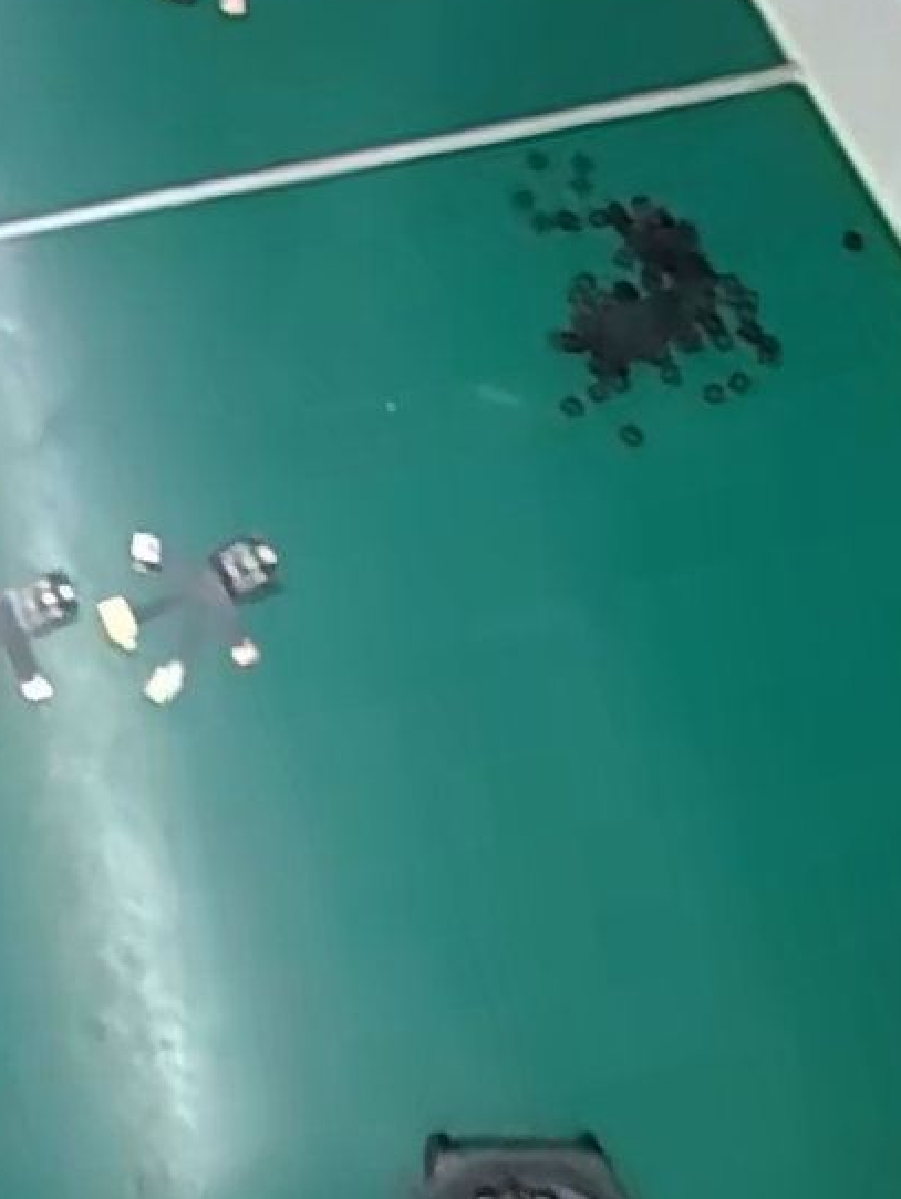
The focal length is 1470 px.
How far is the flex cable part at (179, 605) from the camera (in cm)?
28.2
